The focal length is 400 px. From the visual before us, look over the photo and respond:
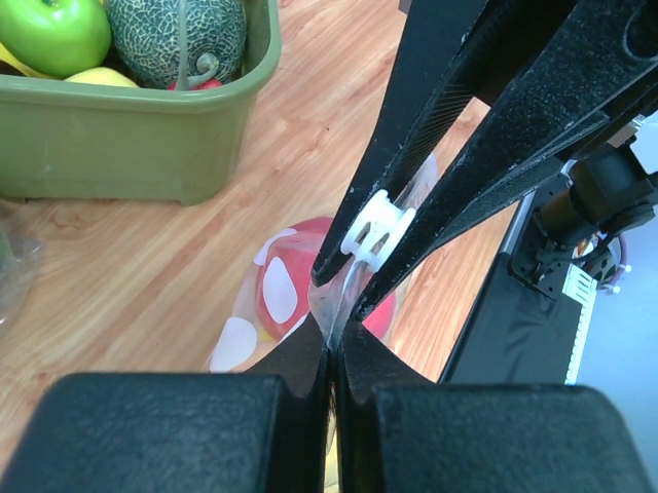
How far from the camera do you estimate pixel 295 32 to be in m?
0.538

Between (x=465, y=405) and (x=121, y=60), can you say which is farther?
(x=121, y=60)

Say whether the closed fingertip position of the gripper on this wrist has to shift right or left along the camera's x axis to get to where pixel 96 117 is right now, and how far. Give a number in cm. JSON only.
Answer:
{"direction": "left", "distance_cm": 14.4}

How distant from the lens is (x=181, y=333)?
34.2 centimetres

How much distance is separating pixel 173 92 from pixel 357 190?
7.48 inches

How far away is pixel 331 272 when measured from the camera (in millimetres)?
113

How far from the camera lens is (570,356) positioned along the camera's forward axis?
44.0 centimetres

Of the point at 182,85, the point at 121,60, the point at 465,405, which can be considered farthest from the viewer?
the point at 121,60

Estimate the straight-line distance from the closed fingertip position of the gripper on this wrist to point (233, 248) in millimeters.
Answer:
258

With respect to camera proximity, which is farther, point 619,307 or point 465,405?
point 619,307

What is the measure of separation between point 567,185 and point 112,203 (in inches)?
21.64

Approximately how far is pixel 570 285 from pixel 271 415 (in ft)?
1.765

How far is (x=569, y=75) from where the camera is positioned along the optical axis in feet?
0.218

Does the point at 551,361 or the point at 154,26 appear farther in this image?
the point at 551,361

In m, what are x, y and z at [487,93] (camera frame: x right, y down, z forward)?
(0.046, -0.048, 0.122)

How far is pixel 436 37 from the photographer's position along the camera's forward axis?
3.04 inches

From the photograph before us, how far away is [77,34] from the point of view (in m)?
0.299

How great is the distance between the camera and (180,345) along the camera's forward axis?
1.107ft

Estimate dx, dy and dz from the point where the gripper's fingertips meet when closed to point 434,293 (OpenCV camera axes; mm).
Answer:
(107, 26, 281)

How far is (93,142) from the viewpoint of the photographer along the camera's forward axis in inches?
10.44

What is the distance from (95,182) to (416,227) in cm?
31.3

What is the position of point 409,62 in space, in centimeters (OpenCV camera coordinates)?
(1.5, -3.8, 8.1)

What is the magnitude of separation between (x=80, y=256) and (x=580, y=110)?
382 millimetres

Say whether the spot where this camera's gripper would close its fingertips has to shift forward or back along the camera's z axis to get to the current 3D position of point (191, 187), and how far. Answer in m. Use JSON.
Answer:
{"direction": "forward", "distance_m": 0.202}

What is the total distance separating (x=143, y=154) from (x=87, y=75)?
0.310 ft

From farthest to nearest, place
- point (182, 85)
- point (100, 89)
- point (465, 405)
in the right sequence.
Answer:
point (182, 85)
point (100, 89)
point (465, 405)

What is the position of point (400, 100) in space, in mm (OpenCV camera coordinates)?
(14, -32, 84)
